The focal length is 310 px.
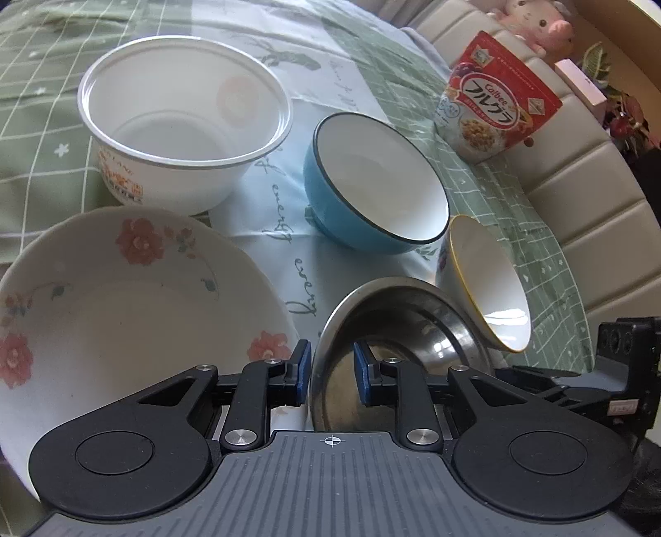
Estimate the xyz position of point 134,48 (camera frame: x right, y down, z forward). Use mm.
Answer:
(-145, -165, 146)

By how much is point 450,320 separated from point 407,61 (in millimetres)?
815

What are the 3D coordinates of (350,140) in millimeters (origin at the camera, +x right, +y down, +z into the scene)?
(18, -126, 276)

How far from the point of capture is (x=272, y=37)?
0.39 meters

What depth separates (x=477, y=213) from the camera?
45.9 cm

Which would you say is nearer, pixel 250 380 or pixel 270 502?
pixel 270 502

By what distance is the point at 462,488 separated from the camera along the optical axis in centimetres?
4.4

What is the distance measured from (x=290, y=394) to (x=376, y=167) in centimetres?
26.1

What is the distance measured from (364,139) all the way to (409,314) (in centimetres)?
17.2

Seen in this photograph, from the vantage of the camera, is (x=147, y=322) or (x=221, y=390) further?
(x=147, y=322)

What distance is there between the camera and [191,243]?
0.584ft

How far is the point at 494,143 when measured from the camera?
0.53 metres

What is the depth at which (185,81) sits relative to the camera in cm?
20.2

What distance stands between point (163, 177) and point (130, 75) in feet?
0.38

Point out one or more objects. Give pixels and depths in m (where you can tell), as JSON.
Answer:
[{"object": "pink plush toy", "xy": [533, 24]}, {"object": "flowered plate", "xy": [123, 310], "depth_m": 0.157}, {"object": "red cereal bag", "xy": [495, 111], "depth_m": 0.497}, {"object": "steel bowl", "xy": [413, 322], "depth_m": 0.238}, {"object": "blue bowl", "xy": [380, 186], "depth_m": 0.314}, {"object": "white disposable bowl", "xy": [181, 123], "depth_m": 0.233}]

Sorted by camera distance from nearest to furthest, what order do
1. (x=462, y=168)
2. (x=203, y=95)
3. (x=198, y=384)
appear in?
(x=198, y=384)
(x=203, y=95)
(x=462, y=168)

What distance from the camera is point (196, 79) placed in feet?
0.67

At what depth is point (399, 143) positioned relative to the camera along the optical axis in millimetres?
292
